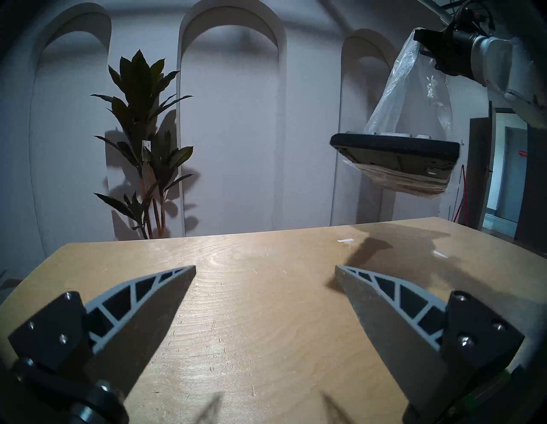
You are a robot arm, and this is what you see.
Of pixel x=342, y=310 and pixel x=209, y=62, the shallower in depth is pixel x=342, y=310.
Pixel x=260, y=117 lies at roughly 1.7 metres from the camera.
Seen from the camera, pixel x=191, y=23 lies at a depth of 1.4 metres.
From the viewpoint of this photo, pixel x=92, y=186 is 1.4 metres away.
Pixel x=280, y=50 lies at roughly 1.6 metres from the camera.
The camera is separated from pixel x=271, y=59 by 1.6 metres.
